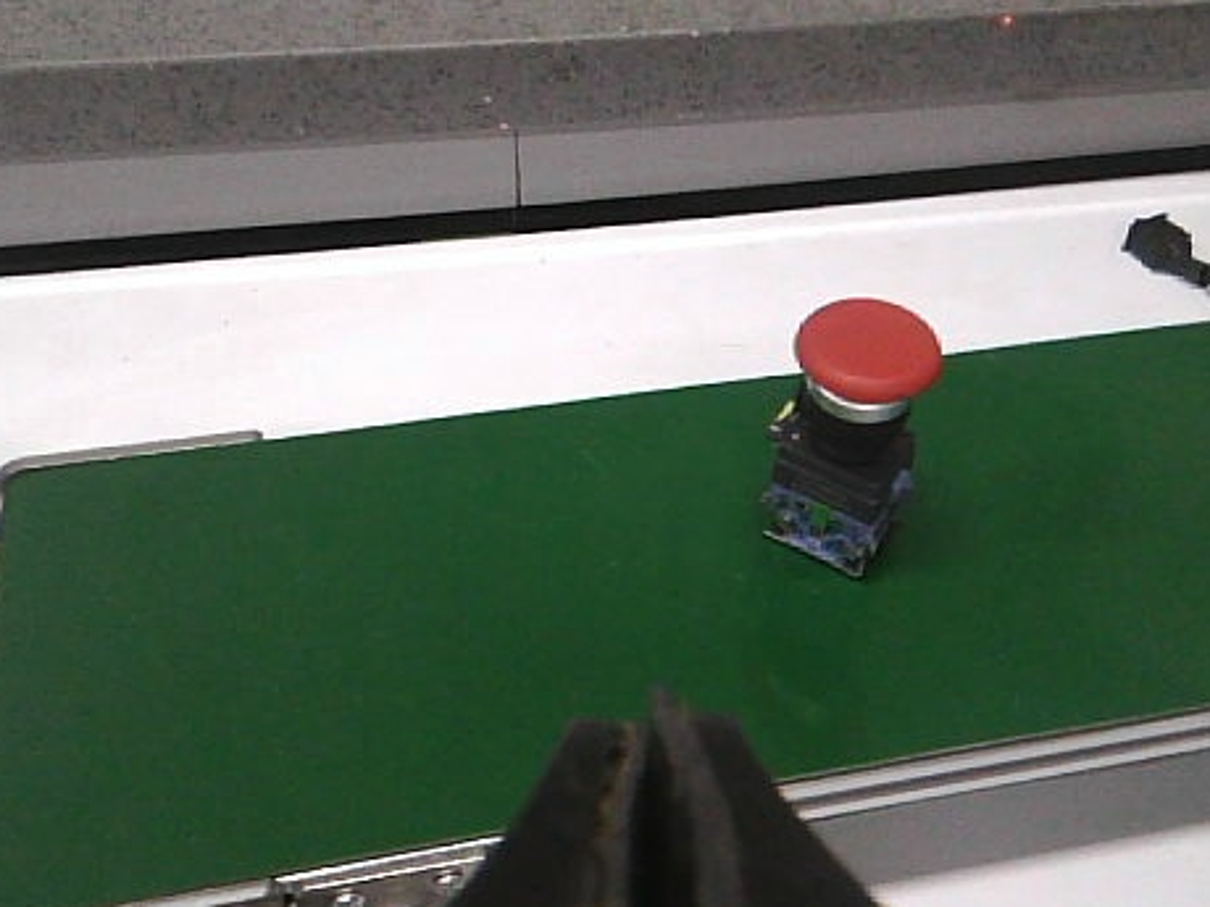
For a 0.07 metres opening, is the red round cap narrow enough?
yes
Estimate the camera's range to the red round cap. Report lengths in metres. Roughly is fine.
It's 0.33 metres away.
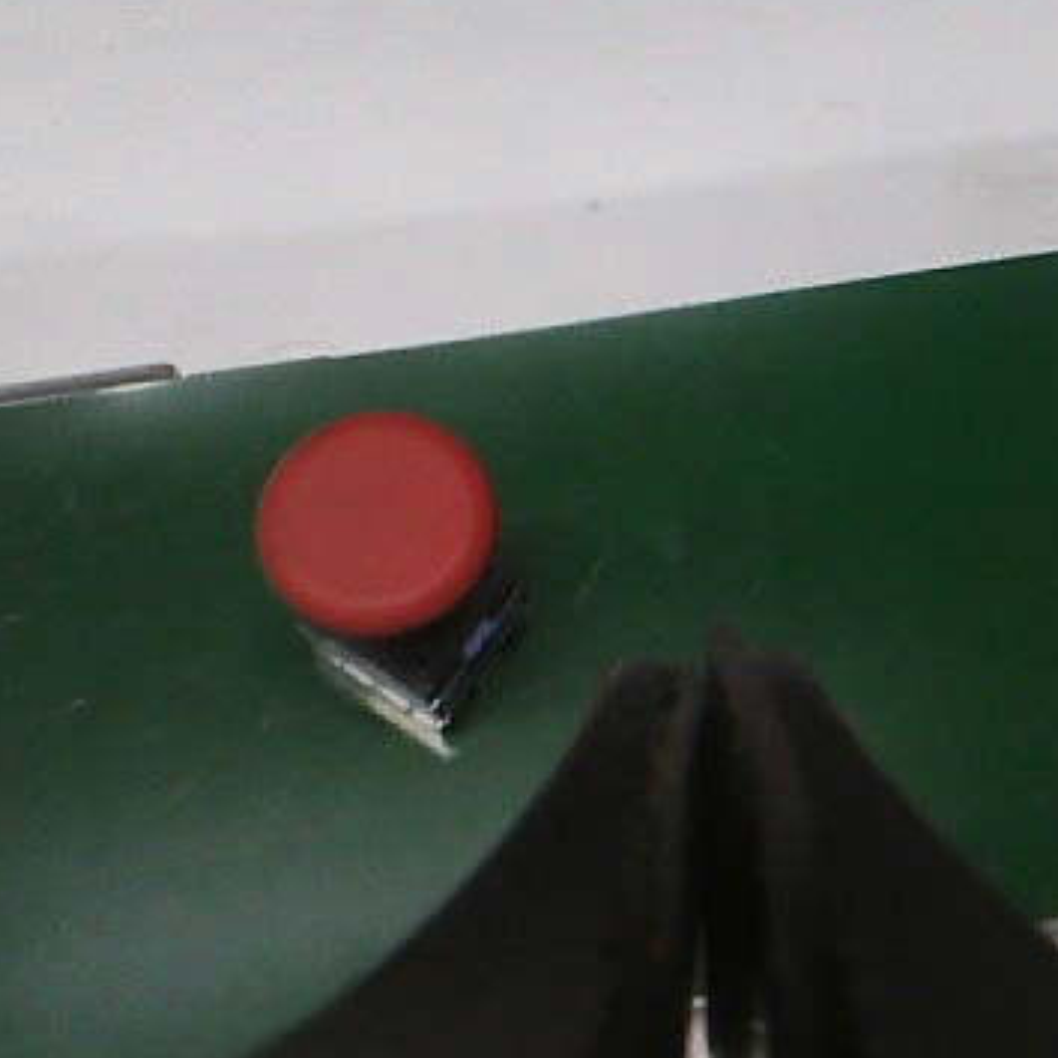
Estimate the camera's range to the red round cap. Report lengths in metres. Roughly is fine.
It's 0.24 metres away.
